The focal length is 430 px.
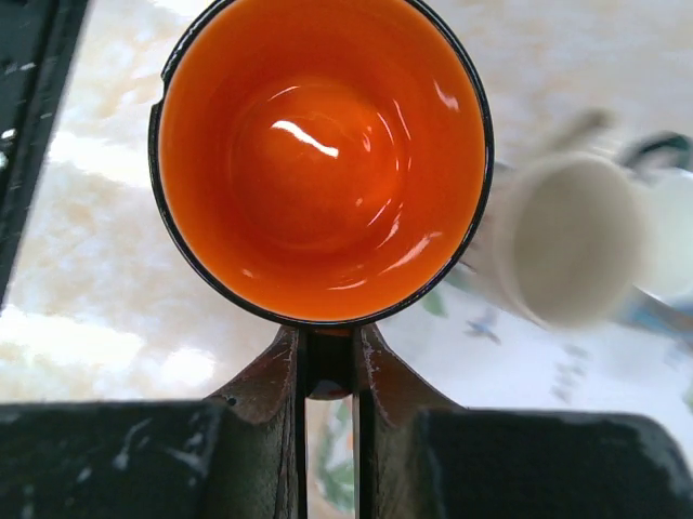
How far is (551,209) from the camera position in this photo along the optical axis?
0.880 feet

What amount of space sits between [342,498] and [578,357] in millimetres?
248

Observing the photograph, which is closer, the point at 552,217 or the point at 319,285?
the point at 319,285

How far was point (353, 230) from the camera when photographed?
0.488ft

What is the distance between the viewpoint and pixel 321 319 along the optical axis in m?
0.116

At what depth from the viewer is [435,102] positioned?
0.124 metres

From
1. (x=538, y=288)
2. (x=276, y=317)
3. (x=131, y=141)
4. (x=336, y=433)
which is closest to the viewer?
(x=276, y=317)

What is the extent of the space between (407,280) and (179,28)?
0.881ft

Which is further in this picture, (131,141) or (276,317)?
(131,141)

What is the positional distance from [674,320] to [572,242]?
118 mm

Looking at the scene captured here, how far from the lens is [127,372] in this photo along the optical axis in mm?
303

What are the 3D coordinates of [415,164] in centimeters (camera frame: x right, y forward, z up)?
(2.3, 14.1, 3.3)

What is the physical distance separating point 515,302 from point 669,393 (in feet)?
1.132

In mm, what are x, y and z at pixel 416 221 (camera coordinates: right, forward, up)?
(23, 137, 14)

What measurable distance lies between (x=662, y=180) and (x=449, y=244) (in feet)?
0.726

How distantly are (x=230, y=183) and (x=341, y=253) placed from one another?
0.044 meters

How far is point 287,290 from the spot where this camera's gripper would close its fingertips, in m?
0.029

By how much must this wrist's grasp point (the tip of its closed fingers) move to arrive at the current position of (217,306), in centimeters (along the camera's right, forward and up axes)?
(-9.2, 16.5, -1.2)

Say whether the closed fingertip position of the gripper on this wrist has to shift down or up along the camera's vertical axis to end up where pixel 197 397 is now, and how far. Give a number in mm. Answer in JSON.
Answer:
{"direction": "down", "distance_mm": 81}

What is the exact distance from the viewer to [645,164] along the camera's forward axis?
0.992 ft

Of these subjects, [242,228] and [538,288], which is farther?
[538,288]

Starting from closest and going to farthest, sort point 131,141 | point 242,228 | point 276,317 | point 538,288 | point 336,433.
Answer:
point 276,317, point 242,228, point 538,288, point 131,141, point 336,433

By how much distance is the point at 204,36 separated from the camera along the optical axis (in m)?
0.099

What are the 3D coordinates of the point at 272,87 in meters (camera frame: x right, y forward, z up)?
(-0.023, 0.132, 0.055)

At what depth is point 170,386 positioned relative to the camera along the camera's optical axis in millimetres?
312

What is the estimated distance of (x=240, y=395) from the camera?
0.077 meters

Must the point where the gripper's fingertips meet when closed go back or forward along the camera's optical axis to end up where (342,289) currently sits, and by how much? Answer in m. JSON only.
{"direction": "back", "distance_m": 0.019}
